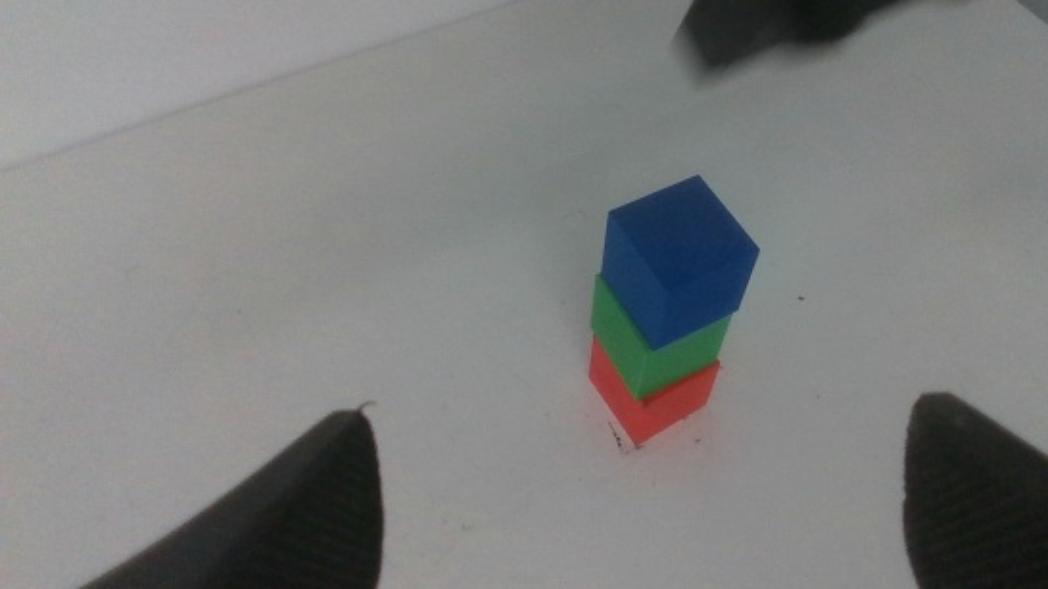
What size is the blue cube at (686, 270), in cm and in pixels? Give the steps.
Real size ≈ 6.9 cm
Edges: (638, 200), (719, 319)
Size in pixels = √((719 − 638)² + (319 − 200)²) = 144 px
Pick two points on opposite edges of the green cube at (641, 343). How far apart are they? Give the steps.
Real size ≈ 6.4 cm
Edges: (591, 327), (708, 366)
Size in pixels = √((708 − 591)² + (366 − 327)²) = 123 px
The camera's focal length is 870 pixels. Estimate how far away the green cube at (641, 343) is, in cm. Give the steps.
Distance = focal length × real size / size in pixels = 870 × 6.4 / 123 = 45.3 cm
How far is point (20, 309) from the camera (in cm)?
51.6
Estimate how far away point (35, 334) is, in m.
0.507
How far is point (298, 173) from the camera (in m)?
0.590
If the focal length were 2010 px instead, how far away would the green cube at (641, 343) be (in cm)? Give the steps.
Distance = focal length × real size / size in pixels = 2010 × 6.4 / 123 = 104.6 cm
